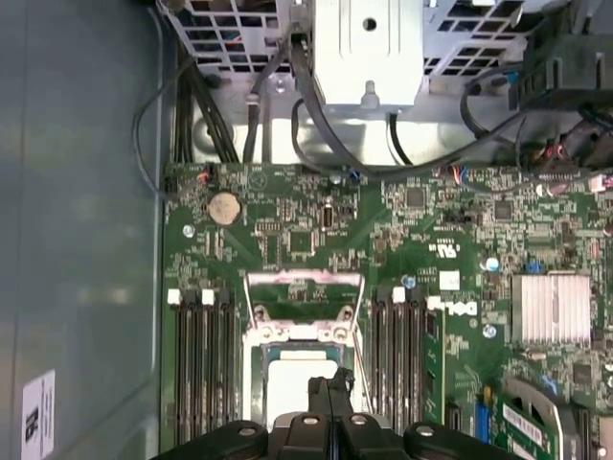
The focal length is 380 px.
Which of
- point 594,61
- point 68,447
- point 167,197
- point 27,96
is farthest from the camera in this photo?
point 167,197

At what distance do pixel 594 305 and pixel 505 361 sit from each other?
7.0 cm

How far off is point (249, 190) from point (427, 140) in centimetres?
12.7

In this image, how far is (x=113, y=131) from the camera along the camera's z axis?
0.183 meters

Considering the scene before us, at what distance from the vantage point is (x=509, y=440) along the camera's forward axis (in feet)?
0.688

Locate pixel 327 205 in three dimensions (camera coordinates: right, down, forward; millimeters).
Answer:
(13, -18, 233)

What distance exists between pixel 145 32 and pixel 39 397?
19.5 cm

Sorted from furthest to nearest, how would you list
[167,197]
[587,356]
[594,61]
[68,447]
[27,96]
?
[587,356]
[167,197]
[594,61]
[68,447]
[27,96]

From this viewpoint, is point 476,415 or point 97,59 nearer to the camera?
point 97,59

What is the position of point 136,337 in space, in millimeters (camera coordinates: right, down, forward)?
(-95, 58, 212)

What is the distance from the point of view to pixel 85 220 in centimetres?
15.9

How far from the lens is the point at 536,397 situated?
7.59 inches

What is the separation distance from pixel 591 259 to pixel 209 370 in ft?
0.849

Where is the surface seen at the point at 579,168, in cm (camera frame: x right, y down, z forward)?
(18.2, -4.4, 24.8)

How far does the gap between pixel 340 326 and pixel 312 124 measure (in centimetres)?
13.7

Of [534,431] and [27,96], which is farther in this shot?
[534,431]

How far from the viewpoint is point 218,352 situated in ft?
0.792

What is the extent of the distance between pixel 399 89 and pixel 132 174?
14.4 centimetres

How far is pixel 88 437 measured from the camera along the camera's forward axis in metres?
0.164

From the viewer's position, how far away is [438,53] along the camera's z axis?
0.740 feet

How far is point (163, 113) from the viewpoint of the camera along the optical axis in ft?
0.805

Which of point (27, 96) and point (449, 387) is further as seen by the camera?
point (449, 387)

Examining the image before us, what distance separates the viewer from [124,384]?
0.197 meters
